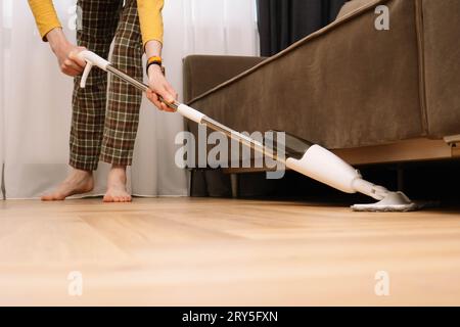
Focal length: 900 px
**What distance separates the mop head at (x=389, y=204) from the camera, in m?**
Estimated at 2.783 m.

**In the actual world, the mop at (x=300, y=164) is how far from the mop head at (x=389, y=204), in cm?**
That's roughly 33.3 cm.

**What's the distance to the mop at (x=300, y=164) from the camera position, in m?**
The depth is 2.938 m.

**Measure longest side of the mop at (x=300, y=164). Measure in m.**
Looks like 1.187 m.

